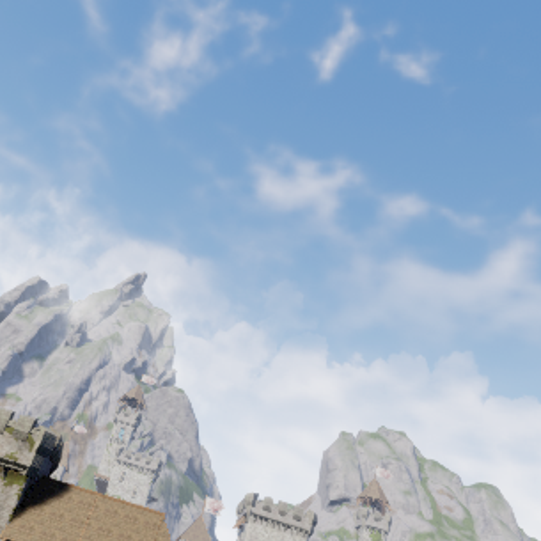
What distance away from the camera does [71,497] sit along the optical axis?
5152 cm

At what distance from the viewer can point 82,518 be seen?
50137 millimetres

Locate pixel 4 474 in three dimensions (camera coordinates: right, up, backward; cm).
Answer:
(-2286, -1685, -4871)

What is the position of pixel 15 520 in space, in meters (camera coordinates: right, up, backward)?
(-21.35, -20.10, -47.87)

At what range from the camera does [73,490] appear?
2053 inches

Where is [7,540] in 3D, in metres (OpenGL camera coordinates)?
(-21.17, -20.93, -46.36)

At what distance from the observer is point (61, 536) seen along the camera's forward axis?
48.2 meters

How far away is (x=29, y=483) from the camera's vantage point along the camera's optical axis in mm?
50062

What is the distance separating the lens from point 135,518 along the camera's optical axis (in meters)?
51.9

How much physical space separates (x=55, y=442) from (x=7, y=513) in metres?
6.61

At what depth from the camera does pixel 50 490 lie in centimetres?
5138

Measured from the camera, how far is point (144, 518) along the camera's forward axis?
171 ft

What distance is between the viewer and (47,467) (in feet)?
175
